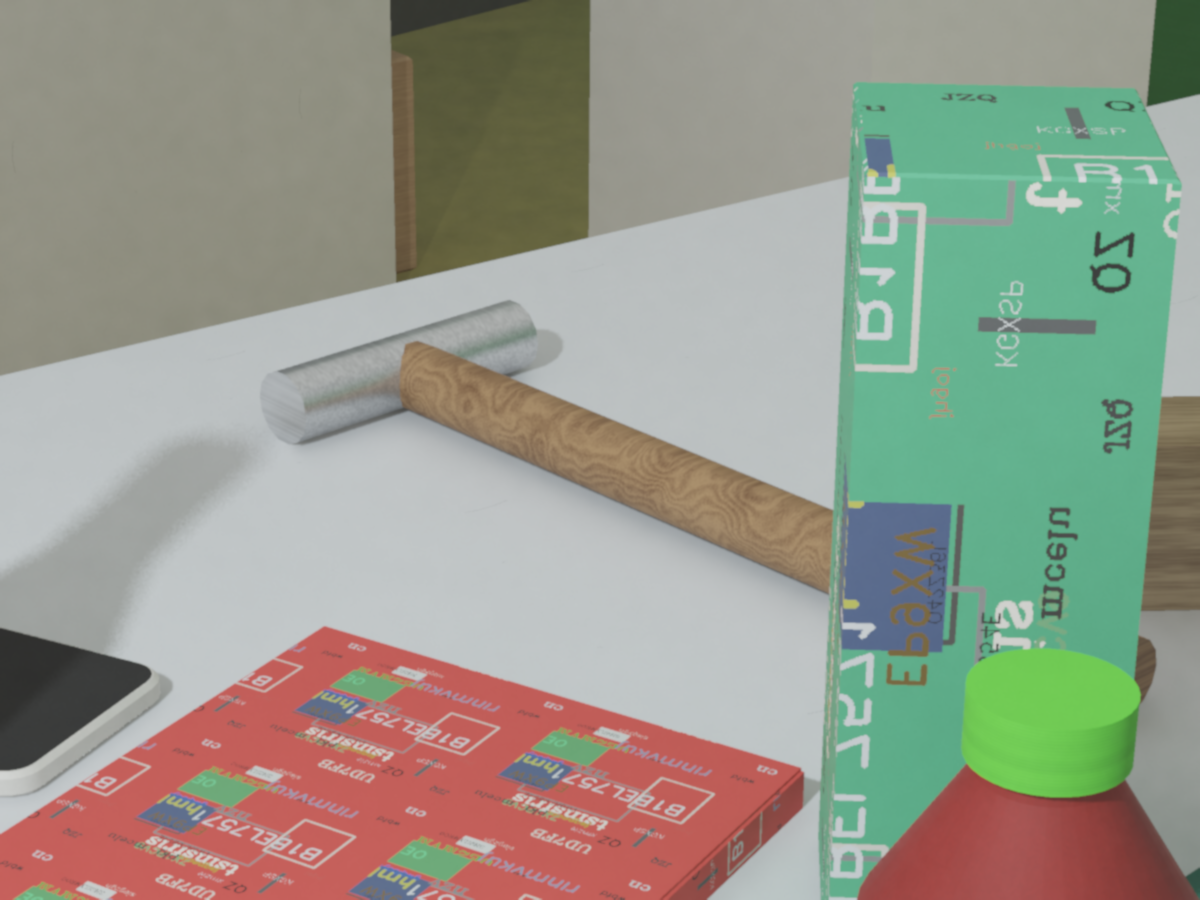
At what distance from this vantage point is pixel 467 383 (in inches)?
37.71

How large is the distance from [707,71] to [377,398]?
102.1cm

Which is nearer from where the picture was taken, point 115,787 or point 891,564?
point 891,564

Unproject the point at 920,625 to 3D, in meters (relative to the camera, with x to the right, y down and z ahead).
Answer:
(0.072, 0.040, 0.612)

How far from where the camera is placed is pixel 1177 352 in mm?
1057

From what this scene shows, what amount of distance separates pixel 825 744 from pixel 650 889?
0.058 metres

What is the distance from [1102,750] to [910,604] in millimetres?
151

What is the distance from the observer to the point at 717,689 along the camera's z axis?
79.9cm

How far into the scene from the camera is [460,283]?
1.123m

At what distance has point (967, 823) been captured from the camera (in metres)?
0.472

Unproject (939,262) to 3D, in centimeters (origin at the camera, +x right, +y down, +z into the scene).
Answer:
(7.2, -4.0, 57.8)

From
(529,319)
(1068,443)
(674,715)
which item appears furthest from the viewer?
(529,319)

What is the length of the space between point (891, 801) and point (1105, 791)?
0.539ft

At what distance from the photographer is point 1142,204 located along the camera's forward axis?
0.571 metres

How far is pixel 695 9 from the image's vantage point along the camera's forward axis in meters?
1.945

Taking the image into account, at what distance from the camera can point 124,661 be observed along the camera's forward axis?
79.4 centimetres

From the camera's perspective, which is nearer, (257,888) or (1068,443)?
(1068,443)
